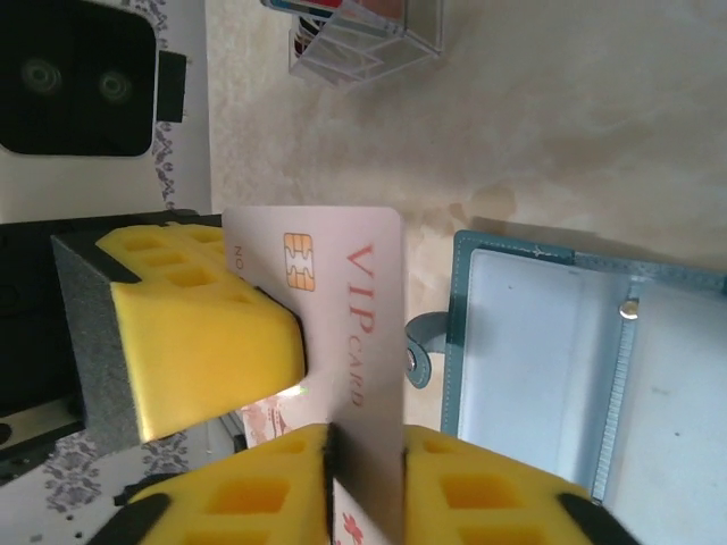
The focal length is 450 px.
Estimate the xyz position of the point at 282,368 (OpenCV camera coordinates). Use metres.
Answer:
(-0.017, 0.019, 0.091)

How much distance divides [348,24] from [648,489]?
0.203 meters

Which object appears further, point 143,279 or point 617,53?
point 617,53

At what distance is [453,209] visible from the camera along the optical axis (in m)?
0.210

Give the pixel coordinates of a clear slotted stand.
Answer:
[365,35]

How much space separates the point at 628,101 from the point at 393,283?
0.118 metres

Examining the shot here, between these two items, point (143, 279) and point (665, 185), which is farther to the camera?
point (665, 185)

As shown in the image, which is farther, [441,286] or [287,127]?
[287,127]

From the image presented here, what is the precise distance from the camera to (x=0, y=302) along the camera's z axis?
0.116 m

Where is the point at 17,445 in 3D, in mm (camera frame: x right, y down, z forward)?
(-99, 48, 127)

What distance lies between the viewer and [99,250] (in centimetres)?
10.3

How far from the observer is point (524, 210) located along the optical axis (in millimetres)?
176

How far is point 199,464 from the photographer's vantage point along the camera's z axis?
30.71 inches

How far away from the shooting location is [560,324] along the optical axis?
15.6cm

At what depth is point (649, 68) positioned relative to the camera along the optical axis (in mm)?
133

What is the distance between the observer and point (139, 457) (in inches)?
28.72

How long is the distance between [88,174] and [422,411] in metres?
0.190

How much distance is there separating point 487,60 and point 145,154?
0.139m
